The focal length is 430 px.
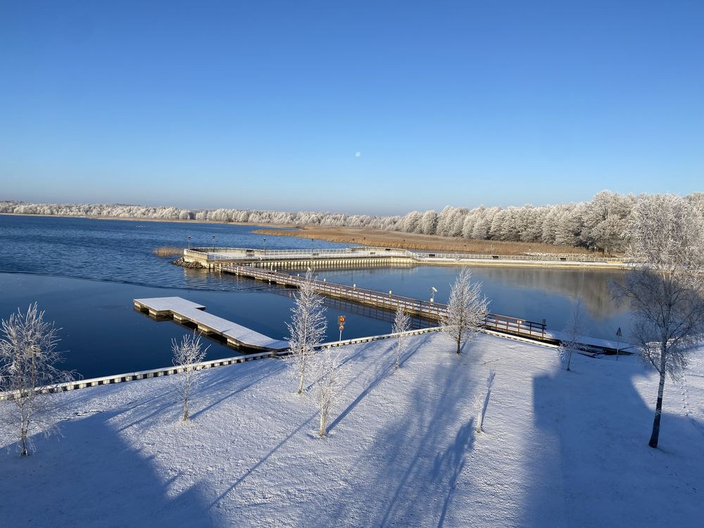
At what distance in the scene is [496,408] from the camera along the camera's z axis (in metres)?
16.9

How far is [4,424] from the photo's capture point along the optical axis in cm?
1324

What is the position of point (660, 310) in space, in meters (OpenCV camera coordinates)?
(10.21, 1.55, 14.30)

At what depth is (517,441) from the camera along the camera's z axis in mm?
14461

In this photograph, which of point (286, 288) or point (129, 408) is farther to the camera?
point (286, 288)

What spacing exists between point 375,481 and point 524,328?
22196 millimetres

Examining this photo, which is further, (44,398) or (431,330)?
(431,330)

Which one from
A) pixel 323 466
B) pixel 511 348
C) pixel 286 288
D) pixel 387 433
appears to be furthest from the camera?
pixel 286 288

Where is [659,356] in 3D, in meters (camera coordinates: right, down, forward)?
(11.16, 3.36, 15.70)

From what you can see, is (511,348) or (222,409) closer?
(222,409)

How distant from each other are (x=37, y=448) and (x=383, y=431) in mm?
10328

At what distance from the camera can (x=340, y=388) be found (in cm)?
1803

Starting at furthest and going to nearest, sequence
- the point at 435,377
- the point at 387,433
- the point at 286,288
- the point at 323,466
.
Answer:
the point at 286,288 → the point at 435,377 → the point at 387,433 → the point at 323,466

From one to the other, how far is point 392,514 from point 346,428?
443 centimetres

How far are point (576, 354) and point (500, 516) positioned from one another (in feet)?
56.4

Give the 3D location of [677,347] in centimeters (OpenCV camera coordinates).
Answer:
(1177, 302, 1562)

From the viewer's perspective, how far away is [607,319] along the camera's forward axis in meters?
38.3

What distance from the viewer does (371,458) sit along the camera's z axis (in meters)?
13.0

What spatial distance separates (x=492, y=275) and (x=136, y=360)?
53536 mm

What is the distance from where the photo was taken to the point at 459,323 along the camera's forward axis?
24.2m

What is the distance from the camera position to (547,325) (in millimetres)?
34625

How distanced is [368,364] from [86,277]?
4176cm

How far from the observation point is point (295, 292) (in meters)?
44.5
